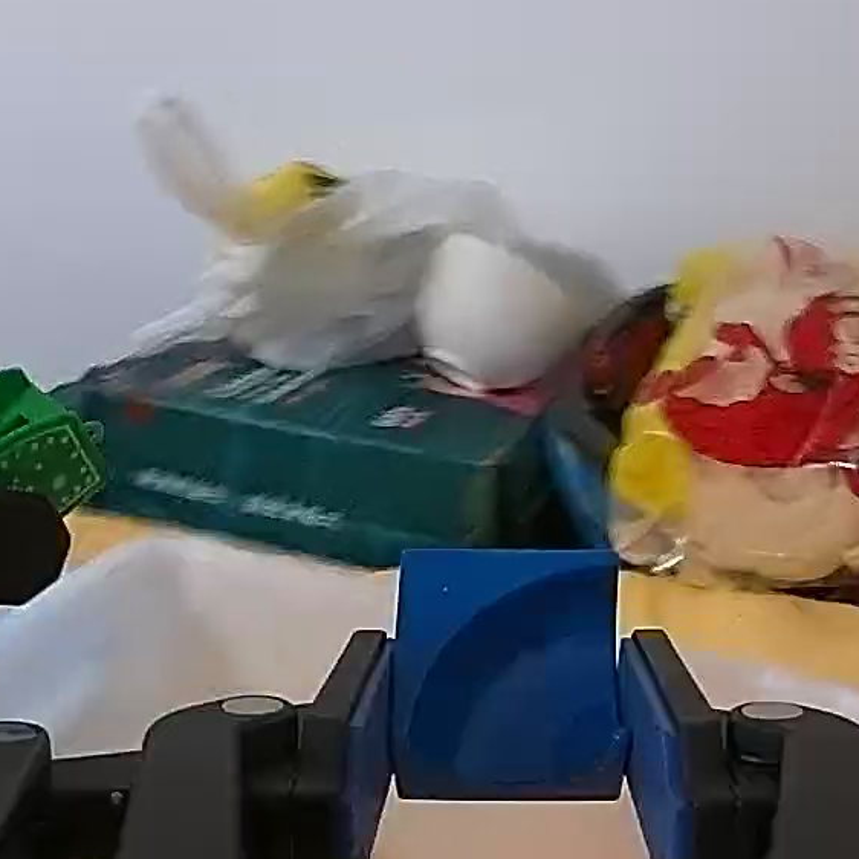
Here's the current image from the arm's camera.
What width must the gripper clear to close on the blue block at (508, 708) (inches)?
~1.0 inches.

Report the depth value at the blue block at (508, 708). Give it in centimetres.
~12.9 centimetres.

